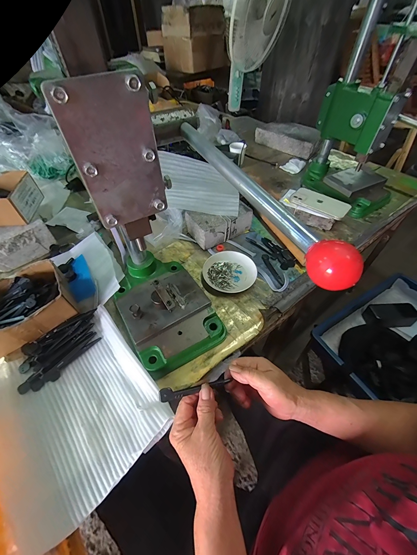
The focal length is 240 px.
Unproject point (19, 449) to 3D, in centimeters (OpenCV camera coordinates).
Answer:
(-26.2, 23.8, 32.6)

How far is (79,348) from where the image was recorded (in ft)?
1.393

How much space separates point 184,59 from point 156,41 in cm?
25.7

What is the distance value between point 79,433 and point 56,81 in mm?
420

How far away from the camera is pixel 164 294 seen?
16.57 inches

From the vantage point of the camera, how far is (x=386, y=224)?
0.618 meters

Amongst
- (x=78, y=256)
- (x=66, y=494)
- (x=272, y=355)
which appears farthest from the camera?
(x=272, y=355)

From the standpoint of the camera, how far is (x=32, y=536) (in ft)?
0.896

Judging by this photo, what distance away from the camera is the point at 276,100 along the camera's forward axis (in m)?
1.707

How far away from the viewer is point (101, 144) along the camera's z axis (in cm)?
20.8

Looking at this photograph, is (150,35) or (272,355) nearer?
(272,355)

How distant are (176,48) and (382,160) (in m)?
1.653

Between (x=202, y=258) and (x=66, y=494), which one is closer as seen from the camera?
(x=66, y=494)

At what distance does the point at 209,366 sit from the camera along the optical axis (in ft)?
1.323

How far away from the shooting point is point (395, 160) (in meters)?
1.224

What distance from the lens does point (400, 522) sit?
0.171 meters

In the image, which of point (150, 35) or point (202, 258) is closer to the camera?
point (202, 258)

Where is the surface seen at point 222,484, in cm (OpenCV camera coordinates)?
(1.4, 22.1, 25.1)

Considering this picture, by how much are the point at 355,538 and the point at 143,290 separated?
40.6 cm

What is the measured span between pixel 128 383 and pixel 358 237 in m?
0.618

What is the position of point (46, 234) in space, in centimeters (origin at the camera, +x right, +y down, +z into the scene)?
(-39.2, -10.4, 56.9)

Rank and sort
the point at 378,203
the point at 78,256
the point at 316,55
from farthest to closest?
1. the point at 316,55
2. the point at 378,203
3. the point at 78,256

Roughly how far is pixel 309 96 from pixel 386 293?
1.574 metres
